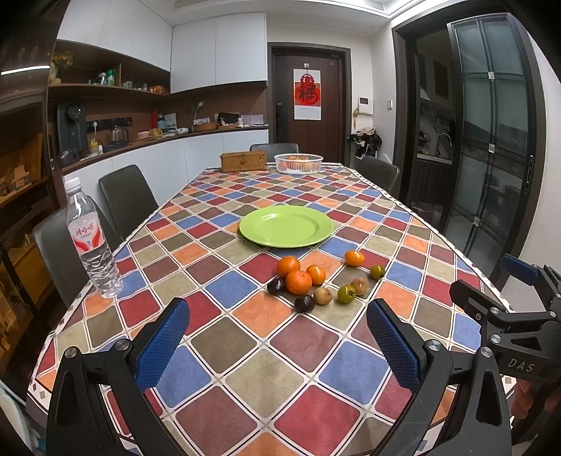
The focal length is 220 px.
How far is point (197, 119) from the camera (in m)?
2.04
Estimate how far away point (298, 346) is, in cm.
24.5
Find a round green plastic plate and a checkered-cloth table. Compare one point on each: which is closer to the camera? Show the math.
Round green plastic plate: at (285, 226), depth ≈ 52.7 cm
Checkered-cloth table: at (245, 351), depth ≈ 24.0 cm
Depths: 24.0 < 52.7
Closer: checkered-cloth table
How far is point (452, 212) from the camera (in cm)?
121.7
